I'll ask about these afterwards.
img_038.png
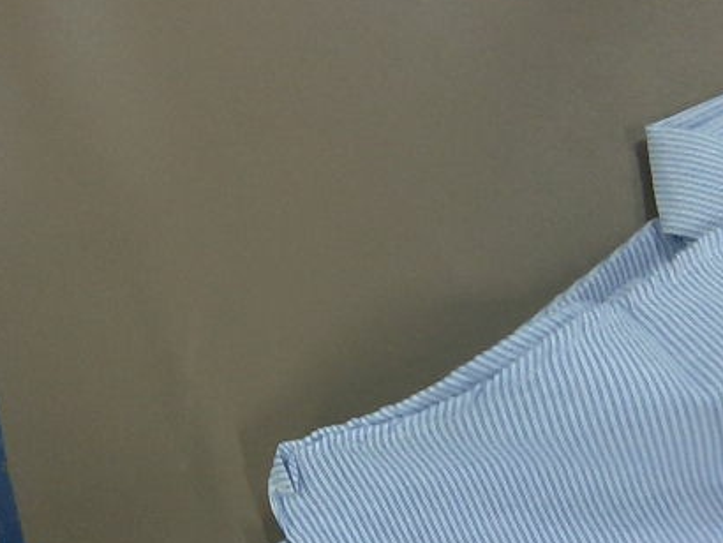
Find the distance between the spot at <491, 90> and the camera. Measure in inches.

12.7

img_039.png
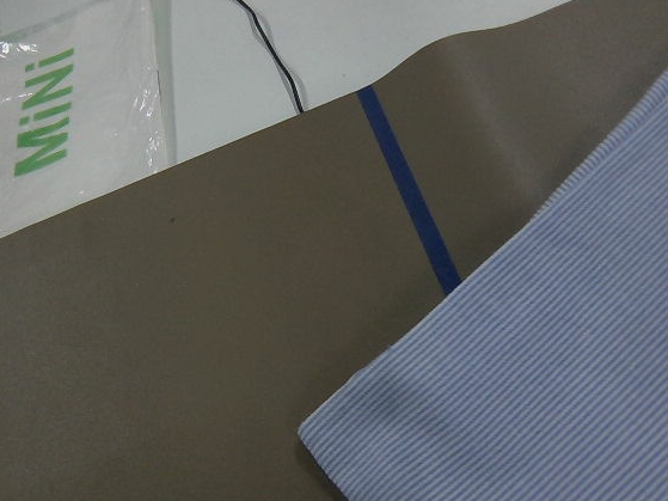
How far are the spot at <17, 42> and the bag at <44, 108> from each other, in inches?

5.0

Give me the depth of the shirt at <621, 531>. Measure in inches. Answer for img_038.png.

10.7

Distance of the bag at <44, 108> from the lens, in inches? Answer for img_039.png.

22.2

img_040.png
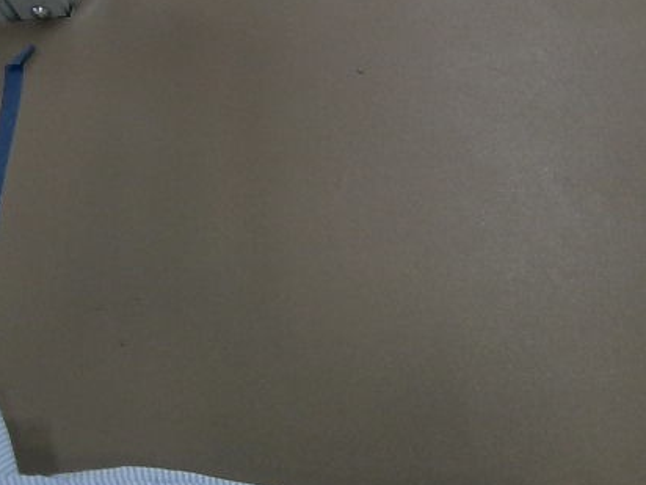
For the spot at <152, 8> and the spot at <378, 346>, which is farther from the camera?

spot at <152, 8>

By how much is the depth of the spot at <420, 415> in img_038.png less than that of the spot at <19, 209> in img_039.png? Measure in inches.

9.1

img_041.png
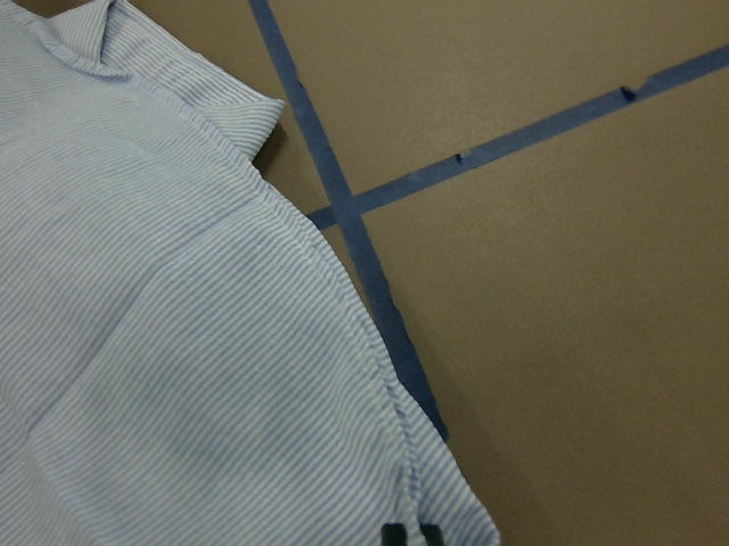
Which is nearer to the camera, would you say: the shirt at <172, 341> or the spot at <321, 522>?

spot at <321, 522>

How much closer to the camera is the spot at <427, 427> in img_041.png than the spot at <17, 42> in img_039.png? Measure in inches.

18.2

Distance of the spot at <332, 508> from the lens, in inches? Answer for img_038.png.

10.6

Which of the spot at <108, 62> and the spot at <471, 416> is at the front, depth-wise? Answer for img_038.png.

spot at <471, 416>

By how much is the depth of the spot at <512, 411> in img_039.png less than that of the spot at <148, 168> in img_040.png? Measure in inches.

5.0

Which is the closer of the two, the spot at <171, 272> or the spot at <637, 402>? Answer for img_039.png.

spot at <637, 402>

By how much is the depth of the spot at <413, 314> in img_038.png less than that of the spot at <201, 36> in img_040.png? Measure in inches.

3.7

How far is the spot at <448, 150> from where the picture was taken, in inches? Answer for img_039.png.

11.9

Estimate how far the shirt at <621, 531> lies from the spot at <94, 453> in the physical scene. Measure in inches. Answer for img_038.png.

7.1

